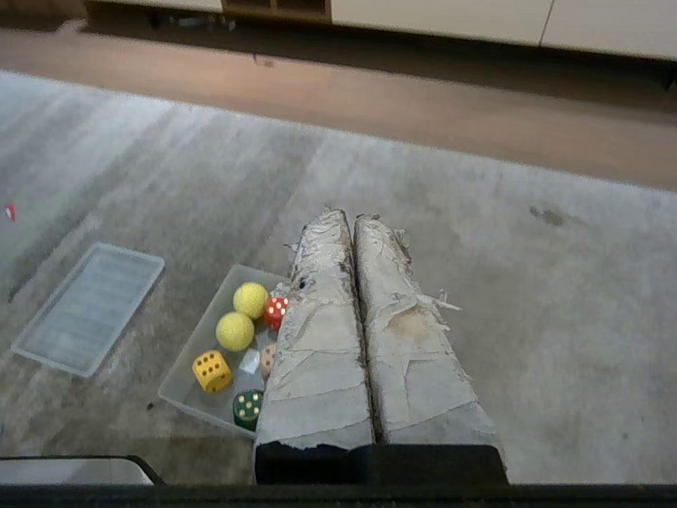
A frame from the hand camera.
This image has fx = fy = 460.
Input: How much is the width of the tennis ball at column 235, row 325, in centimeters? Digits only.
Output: 6.6
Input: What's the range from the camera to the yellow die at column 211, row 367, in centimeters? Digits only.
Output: 73.9
